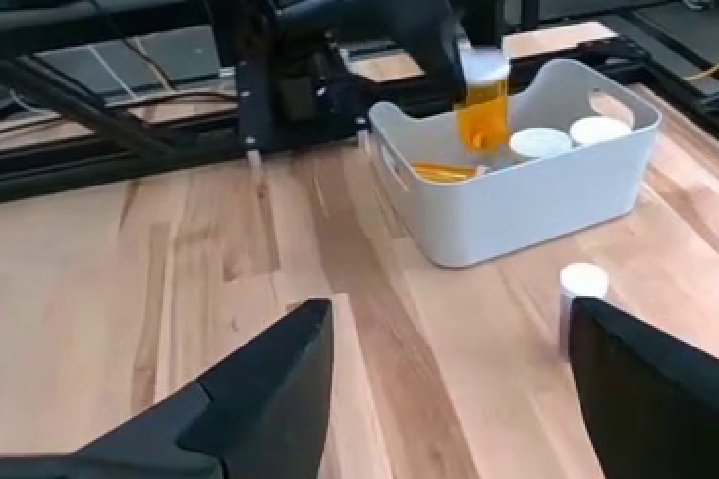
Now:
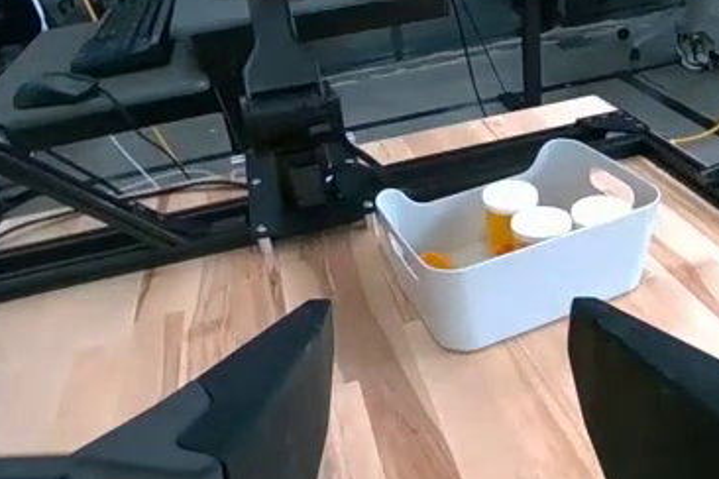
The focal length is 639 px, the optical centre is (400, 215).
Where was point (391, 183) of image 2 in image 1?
[386, 97]
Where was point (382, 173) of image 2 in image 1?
[375, 89]
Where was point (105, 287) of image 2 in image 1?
[88, 195]
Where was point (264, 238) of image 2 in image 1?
[252, 150]
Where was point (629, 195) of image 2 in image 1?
[628, 117]
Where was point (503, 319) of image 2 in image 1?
[495, 236]
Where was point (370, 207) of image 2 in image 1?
[362, 122]
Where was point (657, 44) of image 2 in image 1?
out of view
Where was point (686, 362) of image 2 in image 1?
on the gripper
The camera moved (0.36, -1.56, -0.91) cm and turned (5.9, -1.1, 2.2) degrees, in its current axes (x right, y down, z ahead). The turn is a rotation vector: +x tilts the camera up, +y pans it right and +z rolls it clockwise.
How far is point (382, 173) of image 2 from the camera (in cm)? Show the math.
Same point in image 1: (375, 89)
Lens distortion: small
With the camera's turn undone = (375, 89) rotated by (-5.9, 1.1, -2.2) degrees = (384, 157)
Parallax in y = 157 − 173 = -16 px
Pixels from centre = 157 − 215 = -58 px
Depth = (focal length × move down − pixels from centre × move ahead) / parallax = (639 × (-1.56) − (-58) × (-0.91)) / (-16) = (-996.84 − 52.78) / (-16) = -1049.62 / (-16) = 65.6 cm
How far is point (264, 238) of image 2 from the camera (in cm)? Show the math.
Same point in image 1: (252, 150)
Lens distortion: small
With the camera's turn undone = (252, 150) rotated by (-5.9, 1.1, -2.2) degrees = (264, 222)
Parallax in y = 222 − 238 = -16 px
Pixels from centre = 222 − 215 = 7 px
Depth = (focal length × move down − pixels from centre × move ahead) / parallax = (639 × (-1.56) − 7 × (-0.91)) / (-16) = (-996.84 − (-6.37)) / (-16) = -990.47 / (-16) = 61.9 cm
